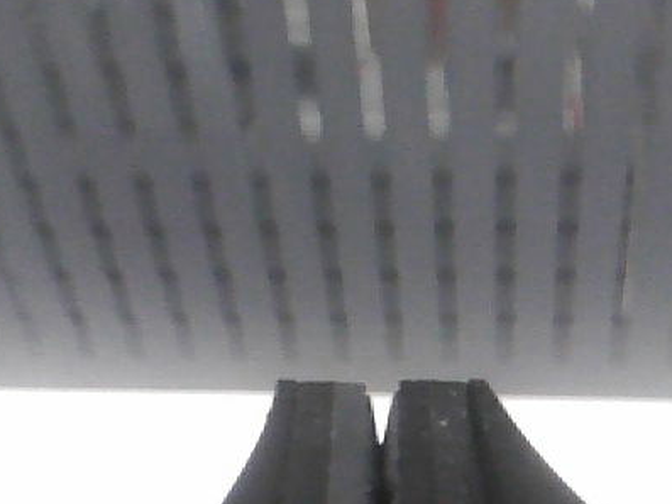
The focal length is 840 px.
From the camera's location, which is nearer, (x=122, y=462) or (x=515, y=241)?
(x=515, y=241)

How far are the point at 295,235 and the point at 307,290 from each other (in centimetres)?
1.8

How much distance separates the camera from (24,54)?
209 mm

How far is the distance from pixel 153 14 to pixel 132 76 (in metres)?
0.017

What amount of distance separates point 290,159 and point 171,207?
3.7 centimetres

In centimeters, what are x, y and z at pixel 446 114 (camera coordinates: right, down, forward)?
(2.6, -3.3, 19.9)

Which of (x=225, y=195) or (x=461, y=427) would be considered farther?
(x=225, y=195)

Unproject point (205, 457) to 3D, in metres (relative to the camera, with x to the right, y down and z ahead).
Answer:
(-0.039, 0.062, 0.261)

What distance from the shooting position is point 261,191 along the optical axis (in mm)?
220

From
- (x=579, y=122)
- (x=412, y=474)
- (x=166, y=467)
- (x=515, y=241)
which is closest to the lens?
(x=412, y=474)

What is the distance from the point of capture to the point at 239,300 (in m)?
0.242

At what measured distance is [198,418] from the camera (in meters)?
0.263

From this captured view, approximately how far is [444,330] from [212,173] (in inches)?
3.05

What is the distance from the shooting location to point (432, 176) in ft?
0.686

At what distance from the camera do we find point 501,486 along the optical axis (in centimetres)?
8.1

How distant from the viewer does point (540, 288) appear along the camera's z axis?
223mm

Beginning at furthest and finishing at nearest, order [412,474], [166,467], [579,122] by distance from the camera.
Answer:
[166,467]
[579,122]
[412,474]

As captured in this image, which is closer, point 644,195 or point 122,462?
point 644,195

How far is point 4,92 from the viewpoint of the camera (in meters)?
0.216

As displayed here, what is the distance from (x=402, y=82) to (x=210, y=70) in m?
0.047

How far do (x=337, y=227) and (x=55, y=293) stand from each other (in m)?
0.089

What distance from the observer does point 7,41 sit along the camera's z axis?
20.8cm

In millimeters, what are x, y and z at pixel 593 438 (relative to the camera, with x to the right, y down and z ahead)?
(76, 56, 249)
